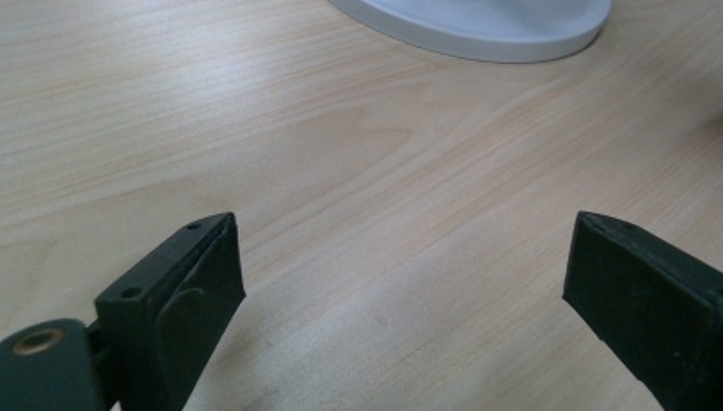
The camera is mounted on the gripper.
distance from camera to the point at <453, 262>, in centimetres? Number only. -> 13.4
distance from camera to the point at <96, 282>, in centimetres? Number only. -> 11.5
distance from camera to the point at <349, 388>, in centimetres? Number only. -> 10.7
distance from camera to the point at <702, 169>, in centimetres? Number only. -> 18.0
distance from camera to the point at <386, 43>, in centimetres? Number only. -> 20.5
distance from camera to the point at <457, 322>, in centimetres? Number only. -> 12.1
